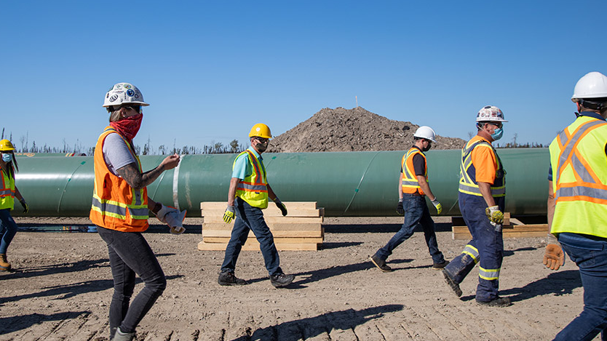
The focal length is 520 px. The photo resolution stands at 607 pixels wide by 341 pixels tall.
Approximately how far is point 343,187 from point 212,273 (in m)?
4.29

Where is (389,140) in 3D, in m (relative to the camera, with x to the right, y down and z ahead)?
(3.55, -1.24, 22.00)

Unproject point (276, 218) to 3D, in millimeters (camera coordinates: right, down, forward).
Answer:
(-475, 826, 8897)

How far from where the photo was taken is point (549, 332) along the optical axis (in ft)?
14.4

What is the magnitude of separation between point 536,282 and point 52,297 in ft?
18.6

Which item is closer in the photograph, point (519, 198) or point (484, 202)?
point (484, 202)

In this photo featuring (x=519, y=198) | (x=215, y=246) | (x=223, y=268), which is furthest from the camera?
(x=519, y=198)

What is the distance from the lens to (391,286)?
20.3ft

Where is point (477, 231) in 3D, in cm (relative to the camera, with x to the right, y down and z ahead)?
(169, 60, 519)

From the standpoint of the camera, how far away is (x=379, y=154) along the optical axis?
11.0m

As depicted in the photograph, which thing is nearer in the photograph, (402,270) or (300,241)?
(402,270)

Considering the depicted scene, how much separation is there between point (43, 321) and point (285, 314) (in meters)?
2.26

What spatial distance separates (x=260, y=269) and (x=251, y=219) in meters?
1.47

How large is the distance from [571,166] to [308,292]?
136 inches

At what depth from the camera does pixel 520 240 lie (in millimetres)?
9842

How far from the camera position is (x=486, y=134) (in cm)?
535

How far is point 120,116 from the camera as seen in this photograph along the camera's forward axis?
3478 mm

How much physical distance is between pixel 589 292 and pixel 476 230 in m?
2.13

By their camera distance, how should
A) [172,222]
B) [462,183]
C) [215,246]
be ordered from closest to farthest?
[172,222] < [462,183] < [215,246]

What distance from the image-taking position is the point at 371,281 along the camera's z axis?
21.4 feet

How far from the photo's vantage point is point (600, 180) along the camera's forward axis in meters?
3.08

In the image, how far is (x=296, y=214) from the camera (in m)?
8.90

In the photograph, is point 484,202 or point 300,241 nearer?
point 484,202
